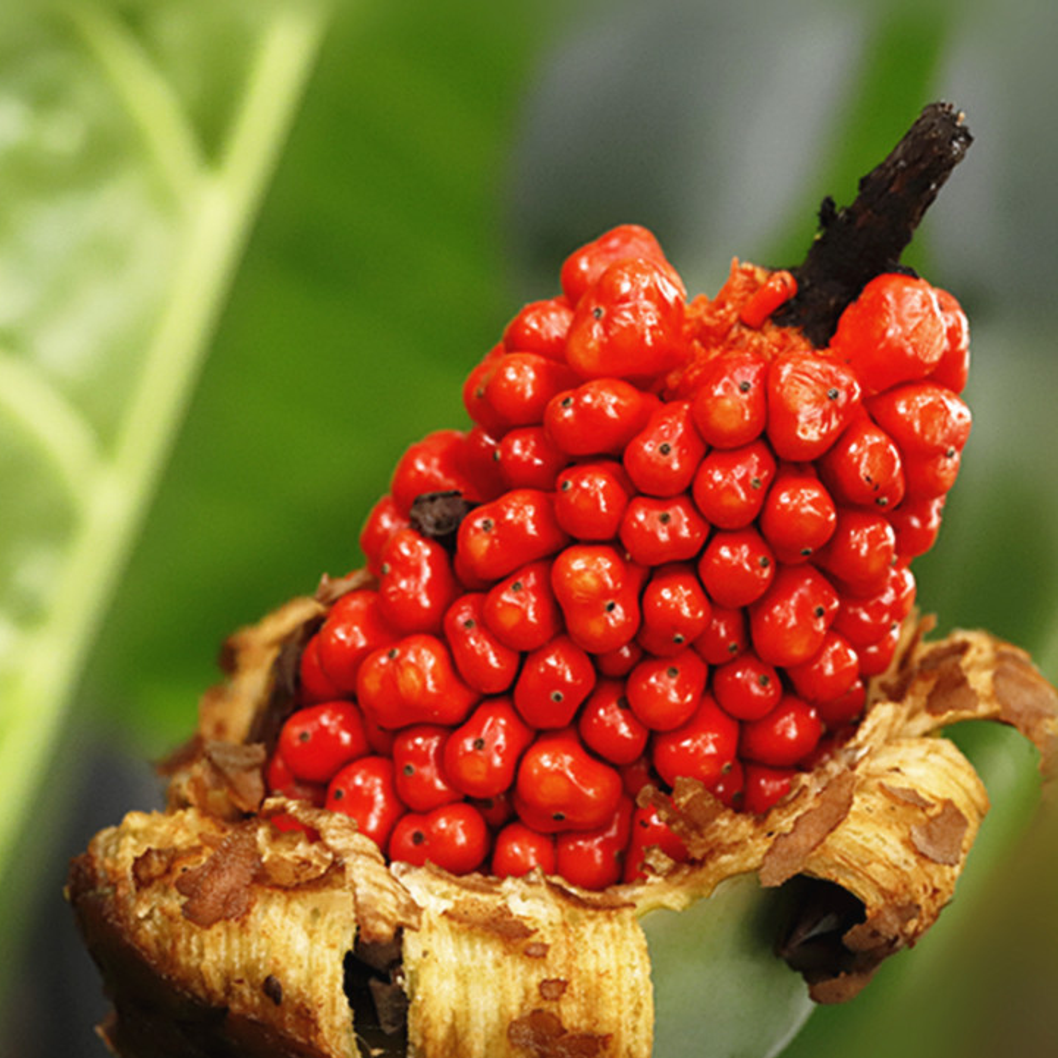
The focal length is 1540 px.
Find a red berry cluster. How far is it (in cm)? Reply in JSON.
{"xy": [631, 570], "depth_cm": 12.5}
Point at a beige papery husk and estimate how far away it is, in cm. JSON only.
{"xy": [489, 950], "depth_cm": 11.6}
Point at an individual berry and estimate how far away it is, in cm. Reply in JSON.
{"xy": [628, 323], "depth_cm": 12.3}
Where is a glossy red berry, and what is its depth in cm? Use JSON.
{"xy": [565, 785], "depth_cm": 12.7}
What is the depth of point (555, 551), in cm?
12.9
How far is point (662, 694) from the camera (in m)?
0.127
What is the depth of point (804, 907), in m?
0.128
